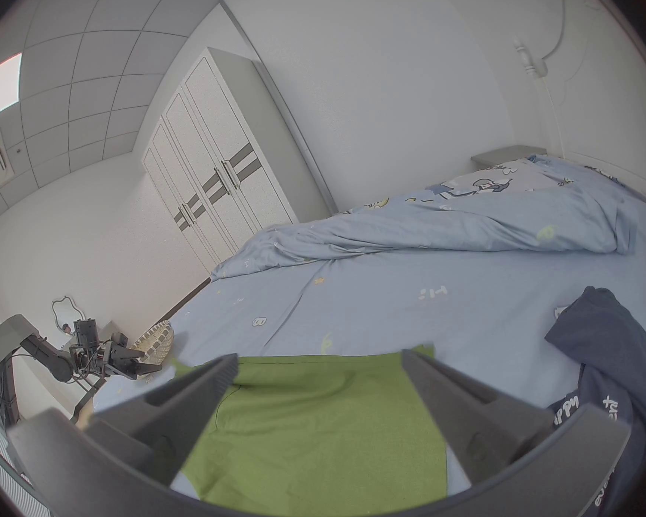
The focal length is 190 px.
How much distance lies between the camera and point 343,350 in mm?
292

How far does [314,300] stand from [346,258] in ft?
0.621

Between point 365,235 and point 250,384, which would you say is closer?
point 250,384

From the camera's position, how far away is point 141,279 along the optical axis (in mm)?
1999

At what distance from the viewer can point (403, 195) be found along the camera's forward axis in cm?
89.4

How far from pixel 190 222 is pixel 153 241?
3.789 feet

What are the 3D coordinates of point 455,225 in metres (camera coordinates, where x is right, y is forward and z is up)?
(0.282, 0.360, 0.069)

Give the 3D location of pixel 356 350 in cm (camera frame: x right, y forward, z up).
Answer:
(5.3, 28.1, -14.2)

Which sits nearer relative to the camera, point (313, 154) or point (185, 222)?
point (313, 154)

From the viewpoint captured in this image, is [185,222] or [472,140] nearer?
[472,140]

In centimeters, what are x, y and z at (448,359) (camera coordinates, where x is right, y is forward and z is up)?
(15.7, 20.0, -12.5)

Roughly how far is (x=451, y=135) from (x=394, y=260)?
1.278 metres

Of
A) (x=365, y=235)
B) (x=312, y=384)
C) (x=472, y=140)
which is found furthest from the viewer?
(x=472, y=140)

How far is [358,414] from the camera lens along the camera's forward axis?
0.182 m

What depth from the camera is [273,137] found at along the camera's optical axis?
48.31 inches

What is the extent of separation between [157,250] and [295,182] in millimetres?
2404

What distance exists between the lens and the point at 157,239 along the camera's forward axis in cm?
221.6

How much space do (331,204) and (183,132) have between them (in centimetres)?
142.7

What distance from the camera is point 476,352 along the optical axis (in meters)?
0.186

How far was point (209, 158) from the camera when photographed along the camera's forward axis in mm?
1244

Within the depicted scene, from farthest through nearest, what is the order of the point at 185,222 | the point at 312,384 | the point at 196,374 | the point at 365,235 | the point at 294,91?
the point at 185,222 → the point at 294,91 → the point at 365,235 → the point at 312,384 → the point at 196,374

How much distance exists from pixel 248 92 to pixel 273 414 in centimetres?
172.9

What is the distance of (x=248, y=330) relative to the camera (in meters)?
0.459
